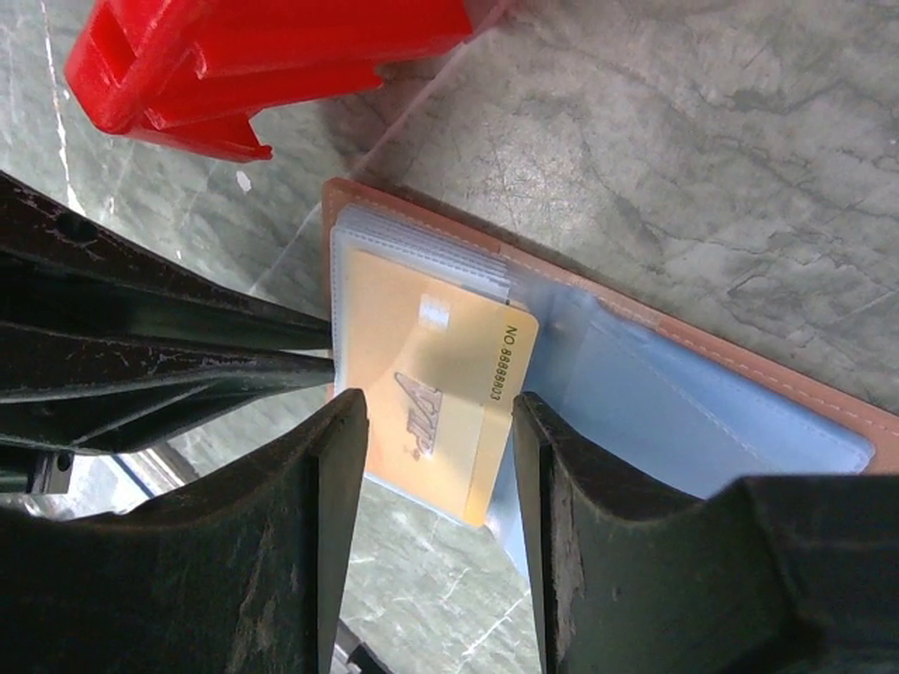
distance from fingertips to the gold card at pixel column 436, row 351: 0.5 inches
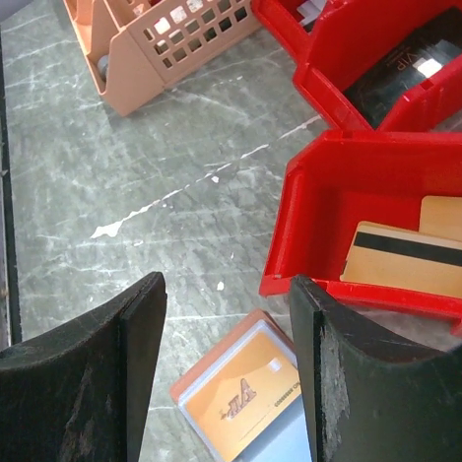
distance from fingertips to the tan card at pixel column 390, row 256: 7.5 inches
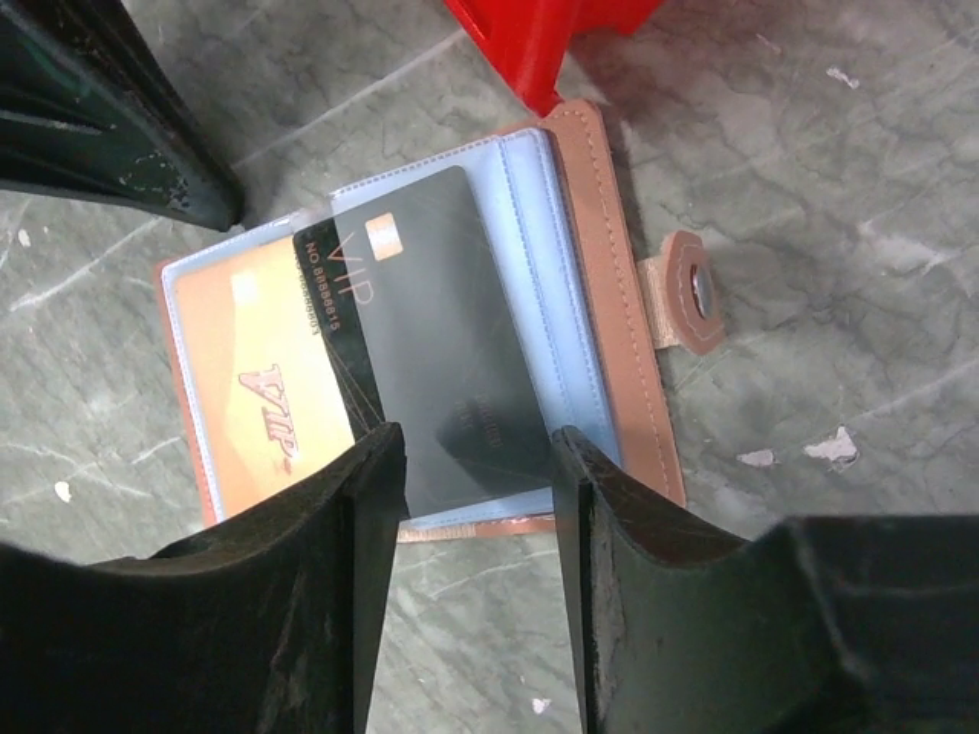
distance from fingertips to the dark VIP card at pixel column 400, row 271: 1.9 inches
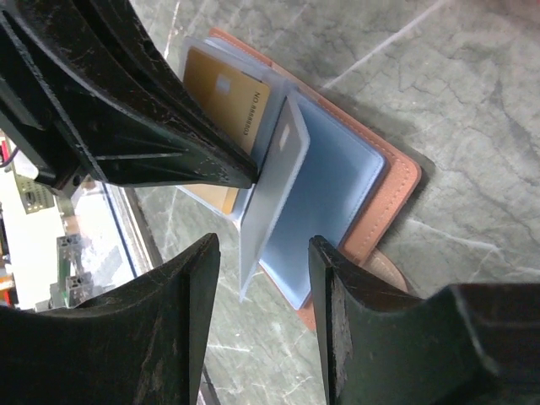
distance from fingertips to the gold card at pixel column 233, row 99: 3.1 inches
